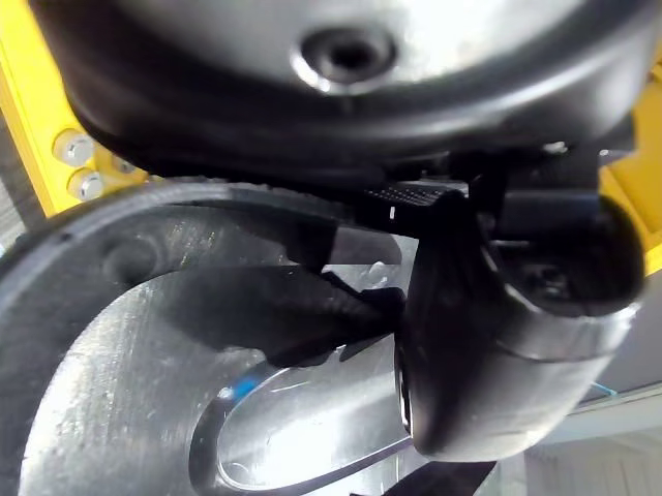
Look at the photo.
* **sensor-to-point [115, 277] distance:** 62 millimetres
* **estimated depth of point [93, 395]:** 67 millimetres
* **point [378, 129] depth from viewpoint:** 47 millimetres
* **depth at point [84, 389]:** 65 millimetres
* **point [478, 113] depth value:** 45 millimetres
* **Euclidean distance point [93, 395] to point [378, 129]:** 80 millimetres
